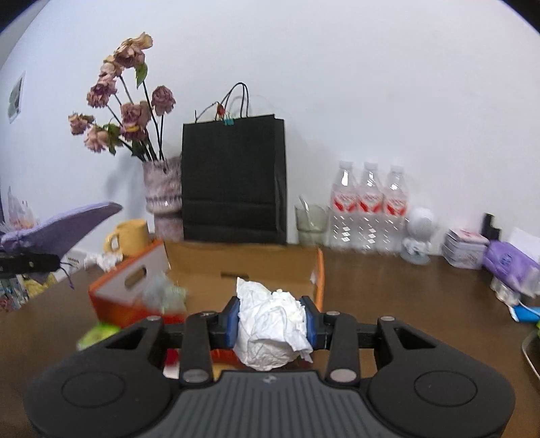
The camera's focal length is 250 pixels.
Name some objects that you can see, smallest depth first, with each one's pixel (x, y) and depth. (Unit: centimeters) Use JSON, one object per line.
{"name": "pink dried flower", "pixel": [110, 67], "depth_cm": 41.4}
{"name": "pink dried flower", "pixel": [99, 95], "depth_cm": 46.7}
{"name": "pink dried flower", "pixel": [135, 117], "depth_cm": 46.7}
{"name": "pink dried flower", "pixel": [163, 101], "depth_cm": 47.0}
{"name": "pink dried flower", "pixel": [97, 140], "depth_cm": 48.5}
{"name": "pink dried flower", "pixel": [79, 123], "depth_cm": 50.3}
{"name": "orange cardboard box", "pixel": [209, 272], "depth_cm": 50.4}
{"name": "clear plastic water bottle", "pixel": [395, 191], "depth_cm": 52.9}
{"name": "clear plastic water bottle", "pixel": [370, 195], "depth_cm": 54.4}
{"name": "black paper bag", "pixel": [234, 178], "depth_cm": 55.9}
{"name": "clear plastic water bottle", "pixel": [344, 202], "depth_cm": 56.4}
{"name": "yellow mug", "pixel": [131, 237], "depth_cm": 58.4}
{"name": "clear drinking glass", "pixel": [312, 225], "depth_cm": 60.2}
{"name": "flower vase", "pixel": [162, 183], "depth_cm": 60.7}

